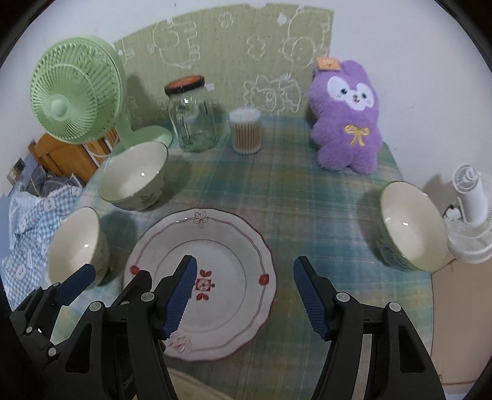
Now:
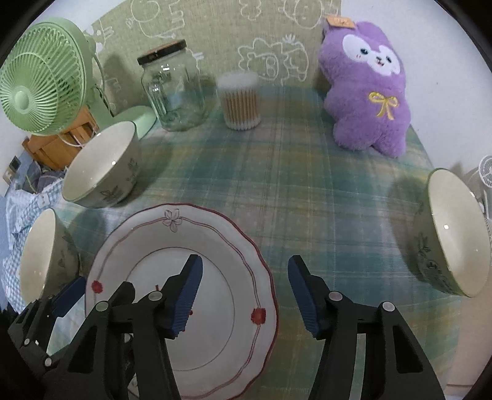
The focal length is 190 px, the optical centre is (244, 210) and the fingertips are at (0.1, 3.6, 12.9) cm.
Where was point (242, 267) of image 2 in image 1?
[252, 249]
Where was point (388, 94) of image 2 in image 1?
[360, 125]
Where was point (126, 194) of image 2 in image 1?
[155, 201]
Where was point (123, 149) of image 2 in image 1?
[161, 164]
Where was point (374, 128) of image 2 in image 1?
[348, 153]
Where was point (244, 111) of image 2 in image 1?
[249, 140]
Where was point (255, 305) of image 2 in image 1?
[261, 272]
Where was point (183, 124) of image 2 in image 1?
[198, 146]
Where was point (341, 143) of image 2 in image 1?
[323, 166]
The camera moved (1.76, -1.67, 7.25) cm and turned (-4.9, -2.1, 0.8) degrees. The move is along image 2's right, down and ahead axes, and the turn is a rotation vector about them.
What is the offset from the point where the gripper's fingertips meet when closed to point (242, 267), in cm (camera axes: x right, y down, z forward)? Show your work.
Same point in image 1: (252, 249)
Lens distortion: small
Without the rotation = (252, 249) rotated by (4.9, 2.1, -0.8) degrees = (259, 232)
Shift in y = 232 - 267 = -35 px
Pixels from centre = 232 - 210 = 22 px
Depth = (focal length * move down - pixels from centre * move ahead) / shift = (190 * (-1.67) - 22 * 7.25) / (-35) = (-317.3 - 159.5) / (-35) = -476.8 / (-35) = 13.6 cm
Right of the camera = (x - centre x) * depth / focal length = (242 - 244) * 13.6 / 190 = -0.1 cm
Down from the camera = (y - centre y) * depth / focal length = (267 - 210) * 13.6 / 190 = 4.1 cm
From the fingertips = (right, down, depth) - fingertips = (-0.1, 4.1, 13.6) - (0.1, 3.6, 12.9) = (-0.2, 0.5, 0.7) cm
Between the fingers? maybe
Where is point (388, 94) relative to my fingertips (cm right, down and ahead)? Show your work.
Same point in image 1: (360, 125)
Lens distortion: too large to triangulate
Depth by eye ≈ 14.5 cm
Right of the camera ≈ 17.2 cm
Down from the camera ≈ -14.0 cm
From the fingertips = (right, down, depth) - fingertips = (17.2, -14.0, 14.5) - (0.1, 3.6, 12.9) = (17.1, -17.6, 1.6) cm
Between the fingers? no
